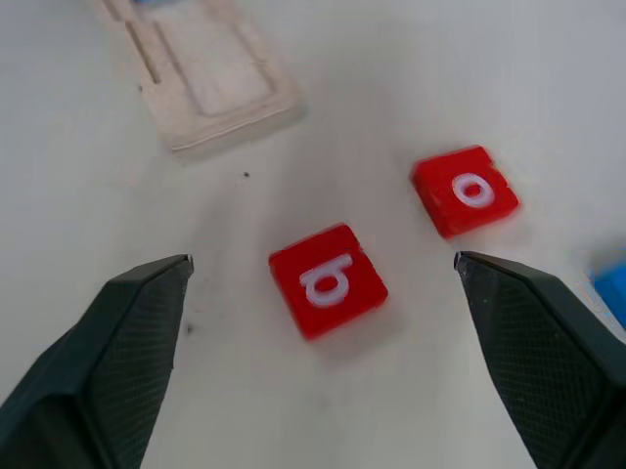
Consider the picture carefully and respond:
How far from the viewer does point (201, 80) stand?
7.27 inches

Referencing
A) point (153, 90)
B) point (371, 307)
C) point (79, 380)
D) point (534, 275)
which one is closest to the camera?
point (79, 380)

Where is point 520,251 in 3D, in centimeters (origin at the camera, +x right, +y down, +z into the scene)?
(8.2, 0.7, 14.8)

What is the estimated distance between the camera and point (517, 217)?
154 millimetres

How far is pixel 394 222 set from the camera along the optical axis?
0.155 meters

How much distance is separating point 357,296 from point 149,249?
82 mm

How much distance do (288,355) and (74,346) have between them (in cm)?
8.1

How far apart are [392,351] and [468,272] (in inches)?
1.75

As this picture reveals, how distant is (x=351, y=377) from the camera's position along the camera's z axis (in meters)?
0.128

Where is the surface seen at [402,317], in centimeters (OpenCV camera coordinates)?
(3.3, 2.9, 13.6)

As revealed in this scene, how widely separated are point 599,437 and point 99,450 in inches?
2.98

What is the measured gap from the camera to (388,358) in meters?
0.130

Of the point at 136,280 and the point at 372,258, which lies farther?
the point at 372,258

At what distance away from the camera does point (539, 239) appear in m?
0.150

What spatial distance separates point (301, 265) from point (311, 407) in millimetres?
48

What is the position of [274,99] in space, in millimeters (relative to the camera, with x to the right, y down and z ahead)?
(-16, -64, 181)

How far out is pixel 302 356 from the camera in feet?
0.431

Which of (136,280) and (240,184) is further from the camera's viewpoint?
(240,184)

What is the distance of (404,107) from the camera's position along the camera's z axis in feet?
0.592

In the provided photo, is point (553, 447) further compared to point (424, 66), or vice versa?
point (424, 66)

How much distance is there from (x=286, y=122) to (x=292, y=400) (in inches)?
4.63

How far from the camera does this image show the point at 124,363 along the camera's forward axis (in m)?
0.065

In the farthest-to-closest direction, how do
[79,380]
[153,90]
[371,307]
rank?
[153,90] → [371,307] → [79,380]
